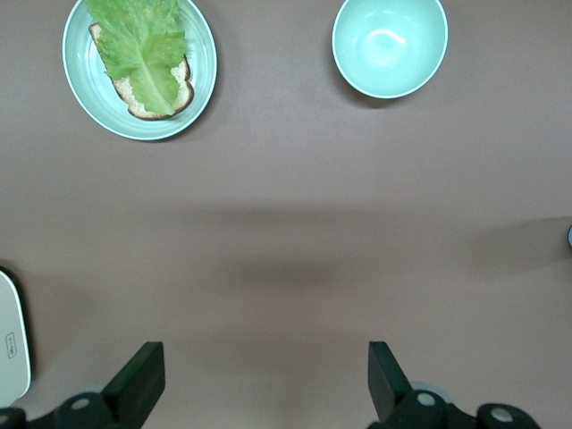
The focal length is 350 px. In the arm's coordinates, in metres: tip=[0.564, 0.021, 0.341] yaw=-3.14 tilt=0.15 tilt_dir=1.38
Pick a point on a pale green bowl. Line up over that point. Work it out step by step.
Pale green bowl: pixel (388, 42)
Going straight down, the gripper lands at: (288, 205)
Offset right in the picture: about 0.133 m
Offset up in the picture: about 0.212 m
Picture right, in the arm's axes = (cos(yaw), sin(yaw)) = (cos(-3.14), sin(-3.14)) = (-1.000, -0.002)
Picture up, in the arm's axes = (-sin(yaw), cos(yaw)) = (0.002, -1.000)
Move = offset right * picture right + offset up * picture up = 0.133 * (-1.000, -0.002) + 0.212 * (0.002, -1.000) = (-0.133, -0.212) m
Target = tip + move = (0.564, 0.021) + (-0.133, -0.212) = (0.431, -0.191) m
Distance to move = sqrt((-0.133)^2 + (-0.212)^2) = 0.250 m
Already lined up (within 0.02 m)? 0.250 >= 0.02, so no
